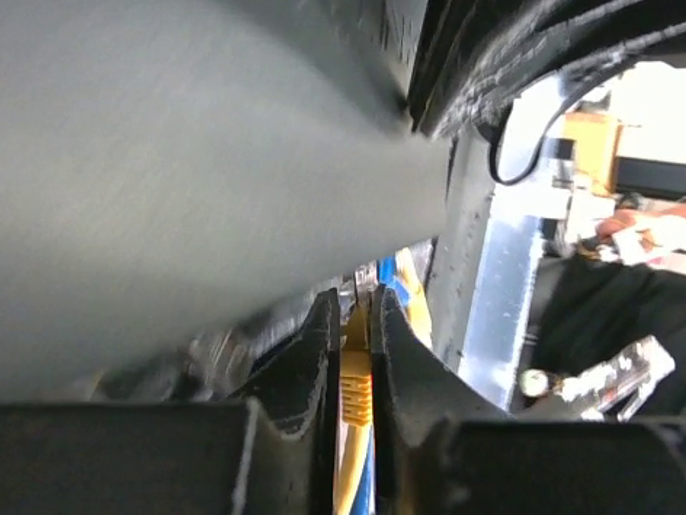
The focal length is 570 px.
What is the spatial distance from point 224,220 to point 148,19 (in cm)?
2.8

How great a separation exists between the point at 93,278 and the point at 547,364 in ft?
2.98

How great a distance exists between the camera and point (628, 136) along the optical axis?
381.2 cm

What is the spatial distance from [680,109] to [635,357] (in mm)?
4325

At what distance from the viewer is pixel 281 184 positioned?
0.09 m

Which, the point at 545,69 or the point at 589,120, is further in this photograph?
the point at 589,120

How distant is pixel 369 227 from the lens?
0.408ft

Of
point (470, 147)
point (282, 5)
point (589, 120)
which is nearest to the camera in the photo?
point (282, 5)

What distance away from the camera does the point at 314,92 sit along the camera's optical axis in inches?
3.63

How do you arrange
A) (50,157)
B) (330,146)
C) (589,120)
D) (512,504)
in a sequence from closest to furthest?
(512,504), (50,157), (330,146), (589,120)

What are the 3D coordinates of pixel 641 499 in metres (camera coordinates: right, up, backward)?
(0.016, -0.013, -0.031)

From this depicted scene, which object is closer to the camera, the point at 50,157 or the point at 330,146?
the point at 50,157

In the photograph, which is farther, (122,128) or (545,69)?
(545,69)

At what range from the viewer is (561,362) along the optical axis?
0.88 m

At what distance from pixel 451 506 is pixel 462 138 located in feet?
0.97

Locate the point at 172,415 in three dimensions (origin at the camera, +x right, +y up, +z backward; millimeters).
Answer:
(-10, -9, -35)

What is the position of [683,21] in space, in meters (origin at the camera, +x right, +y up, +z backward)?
(0.066, 0.046, -0.104)

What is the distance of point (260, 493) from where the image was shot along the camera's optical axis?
3.7 centimetres

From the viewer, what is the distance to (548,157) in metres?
0.72

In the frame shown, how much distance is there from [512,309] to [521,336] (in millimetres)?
158

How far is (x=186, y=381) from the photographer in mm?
124

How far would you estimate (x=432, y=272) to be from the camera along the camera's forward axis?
30.2 cm

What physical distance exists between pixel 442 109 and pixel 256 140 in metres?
0.05
